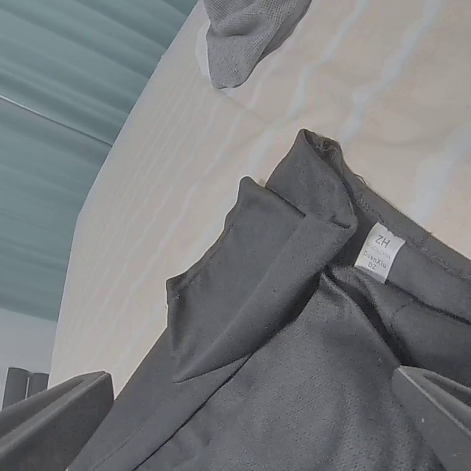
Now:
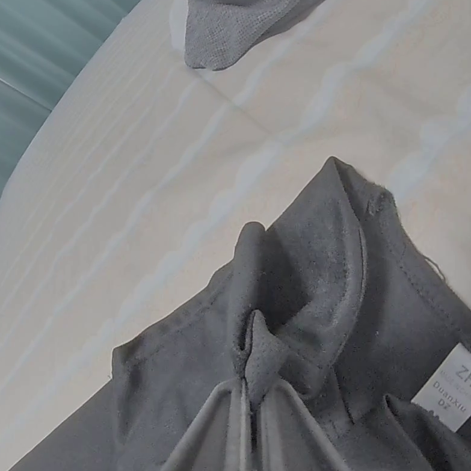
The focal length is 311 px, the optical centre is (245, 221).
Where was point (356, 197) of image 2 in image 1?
[316, 149]
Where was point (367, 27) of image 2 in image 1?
[328, 32]
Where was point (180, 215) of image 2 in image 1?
[216, 194]
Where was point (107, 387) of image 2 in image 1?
[170, 326]
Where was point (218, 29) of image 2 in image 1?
[229, 55]
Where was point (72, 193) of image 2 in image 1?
[138, 204]
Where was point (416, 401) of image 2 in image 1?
[355, 266]
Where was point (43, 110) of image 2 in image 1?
[104, 145]
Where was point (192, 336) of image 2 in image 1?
[223, 266]
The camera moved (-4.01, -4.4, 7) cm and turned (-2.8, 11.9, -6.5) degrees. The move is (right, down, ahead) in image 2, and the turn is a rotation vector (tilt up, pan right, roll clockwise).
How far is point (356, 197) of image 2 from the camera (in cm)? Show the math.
In image 1: (316, 149)
Lens distortion: small
Corrected for the turn = (316, 149) rotated by (2.8, -11.9, 6.5) degrees = (259, 140)
Parallax in x = 259 − 356 = -97 px
Pixels from centre = 259 − 245 = 14 px
Depth = (focal length × move right − pixels from centre × move ahead) / parallax = (311 × (-4.01) − 14 × 7) / (-97) = (-1247.11 − 98) / (-97) = -1345.11 / (-97) = 13.9 cm
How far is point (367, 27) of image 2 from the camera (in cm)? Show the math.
In image 1: (328, 32)
Lens distortion: too large to triangulate
Depth by eye ≈ 18.3 cm
